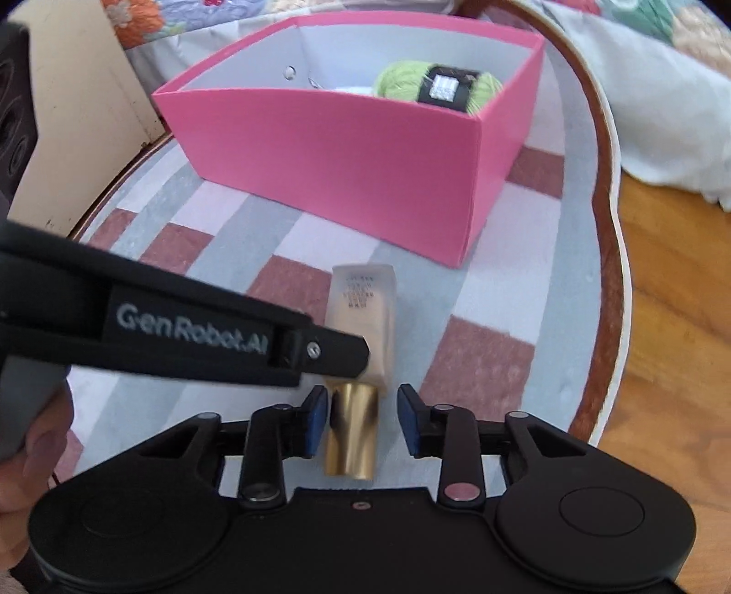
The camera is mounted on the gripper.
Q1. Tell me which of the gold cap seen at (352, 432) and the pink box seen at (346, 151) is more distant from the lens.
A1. The pink box, by depth.

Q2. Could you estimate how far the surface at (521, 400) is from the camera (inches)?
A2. Approximately 6.6 inches.

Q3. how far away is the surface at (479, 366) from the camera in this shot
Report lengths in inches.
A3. Looks like 7.1 inches.

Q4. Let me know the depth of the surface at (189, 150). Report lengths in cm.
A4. Roughly 26.4 centimetres.

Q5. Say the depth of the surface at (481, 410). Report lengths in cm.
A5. Approximately 16.9 centimetres.

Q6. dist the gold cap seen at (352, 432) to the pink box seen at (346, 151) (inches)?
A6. Close to 5.6 inches.

